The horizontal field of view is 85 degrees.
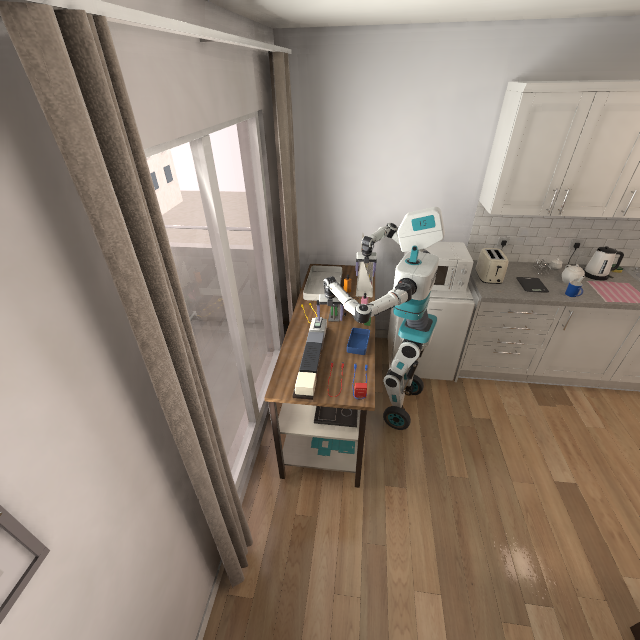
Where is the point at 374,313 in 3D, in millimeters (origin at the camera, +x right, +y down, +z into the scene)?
(292, -35, 1860)

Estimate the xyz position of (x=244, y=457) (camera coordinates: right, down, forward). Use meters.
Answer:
(-0.508, 0.926, 2.338)

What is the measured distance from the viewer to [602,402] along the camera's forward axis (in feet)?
9.418

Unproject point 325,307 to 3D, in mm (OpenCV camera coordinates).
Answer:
(41, -94, 2613)

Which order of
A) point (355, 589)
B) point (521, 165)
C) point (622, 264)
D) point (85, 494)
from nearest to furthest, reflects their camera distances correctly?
point (85, 494), point (355, 589), point (521, 165), point (622, 264)

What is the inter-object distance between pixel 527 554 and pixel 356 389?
54.81 inches

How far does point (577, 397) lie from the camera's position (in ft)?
9.575

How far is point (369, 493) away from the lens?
2285 mm

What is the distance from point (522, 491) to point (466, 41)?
2.913 meters

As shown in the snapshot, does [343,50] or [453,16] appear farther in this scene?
[343,50]

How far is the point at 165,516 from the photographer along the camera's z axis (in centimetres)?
131.2

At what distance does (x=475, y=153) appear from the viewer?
8.348 ft

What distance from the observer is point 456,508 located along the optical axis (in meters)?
2.198

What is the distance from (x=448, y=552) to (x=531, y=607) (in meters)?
0.432

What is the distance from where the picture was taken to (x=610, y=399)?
9.498 feet

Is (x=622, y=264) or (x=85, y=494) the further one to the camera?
(x=622, y=264)

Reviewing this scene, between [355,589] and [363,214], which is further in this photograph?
[363,214]

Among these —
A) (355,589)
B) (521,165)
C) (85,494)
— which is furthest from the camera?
(521,165)

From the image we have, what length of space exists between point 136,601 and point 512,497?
2.164 m

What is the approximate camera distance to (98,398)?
933 millimetres

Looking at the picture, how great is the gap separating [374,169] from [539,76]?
3.827 ft

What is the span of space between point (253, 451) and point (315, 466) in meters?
0.470

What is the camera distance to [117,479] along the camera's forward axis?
1.029m
